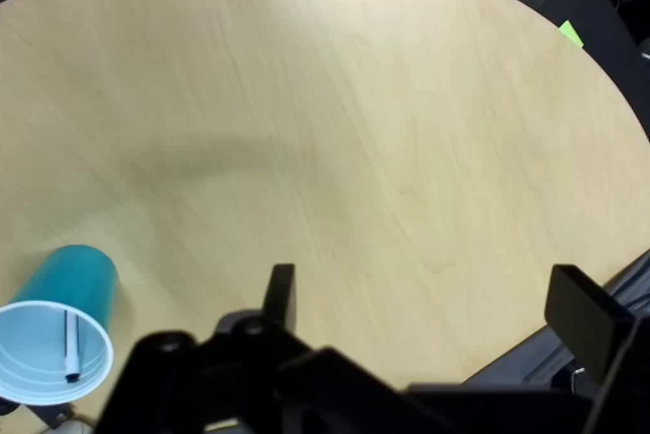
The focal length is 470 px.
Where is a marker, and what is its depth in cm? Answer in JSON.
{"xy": [72, 346], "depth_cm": 39.0}
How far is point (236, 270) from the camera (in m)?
0.492
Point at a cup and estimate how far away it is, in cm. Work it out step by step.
Location: (78, 278)
Edge pixels: (18, 292), (101, 381)
Apparent span = √((101 - 18)² + (381 - 292)²) = 122 px
Actual span ≈ 9.3 cm
Depth = focal length · actual span / apparent span = 470 · 9.3 / 122 = 35.8 cm
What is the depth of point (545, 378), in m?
0.700
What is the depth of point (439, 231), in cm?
53.4
